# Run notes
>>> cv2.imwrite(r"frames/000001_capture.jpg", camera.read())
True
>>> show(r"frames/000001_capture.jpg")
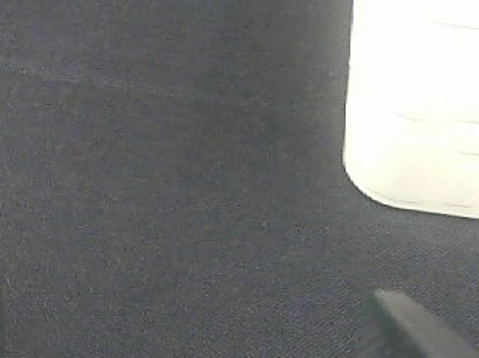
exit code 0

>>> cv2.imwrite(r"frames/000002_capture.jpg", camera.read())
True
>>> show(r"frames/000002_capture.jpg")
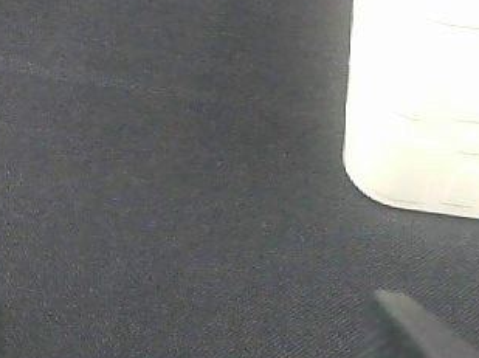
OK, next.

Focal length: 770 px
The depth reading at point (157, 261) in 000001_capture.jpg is 16.2 inches.
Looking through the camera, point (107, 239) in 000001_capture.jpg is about 16.4 inches away.
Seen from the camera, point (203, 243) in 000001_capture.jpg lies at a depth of 16.5 inches.
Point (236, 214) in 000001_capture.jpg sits 17.0 inches from the camera.
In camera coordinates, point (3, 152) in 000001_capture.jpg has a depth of 17.7 inches.
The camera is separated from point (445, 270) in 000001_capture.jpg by 16.5 inches.
